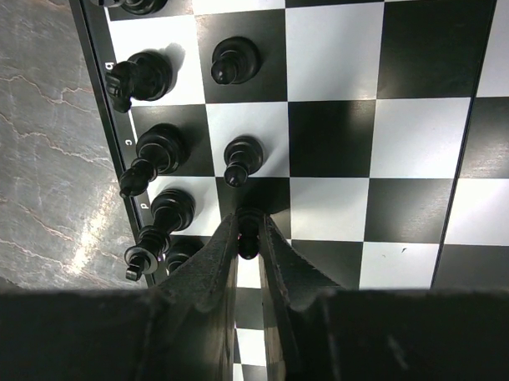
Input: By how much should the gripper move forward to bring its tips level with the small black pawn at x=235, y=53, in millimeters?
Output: 28
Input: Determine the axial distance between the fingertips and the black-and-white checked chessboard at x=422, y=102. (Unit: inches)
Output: 0.8
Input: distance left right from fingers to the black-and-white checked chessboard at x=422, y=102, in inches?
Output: 2.4 right
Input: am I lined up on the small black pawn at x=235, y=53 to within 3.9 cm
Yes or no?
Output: No.
